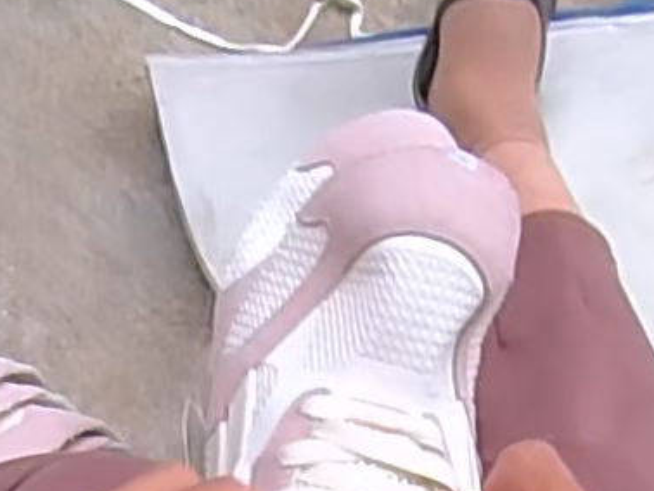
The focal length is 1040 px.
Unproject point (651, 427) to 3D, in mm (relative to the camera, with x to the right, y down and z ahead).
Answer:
(138, 80, 470)

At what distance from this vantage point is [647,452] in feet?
1.46

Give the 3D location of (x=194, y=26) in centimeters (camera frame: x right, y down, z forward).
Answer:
(-10.7, -17.1, 84.9)

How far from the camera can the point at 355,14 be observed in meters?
0.86

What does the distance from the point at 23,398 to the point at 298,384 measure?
0.847ft

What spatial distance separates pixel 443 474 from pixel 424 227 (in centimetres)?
8.4

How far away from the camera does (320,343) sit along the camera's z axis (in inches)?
14.67

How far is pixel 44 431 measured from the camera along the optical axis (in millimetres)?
548

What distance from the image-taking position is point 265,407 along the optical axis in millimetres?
372

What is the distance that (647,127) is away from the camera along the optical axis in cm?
85.4

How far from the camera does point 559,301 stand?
52.5 centimetres

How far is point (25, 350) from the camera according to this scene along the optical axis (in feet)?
2.39

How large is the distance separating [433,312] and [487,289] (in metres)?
0.02

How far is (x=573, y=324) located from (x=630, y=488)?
11.7 cm

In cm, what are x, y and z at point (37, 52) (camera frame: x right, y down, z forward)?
(-23.0, -15.2, 82.7)

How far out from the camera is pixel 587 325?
1.694ft
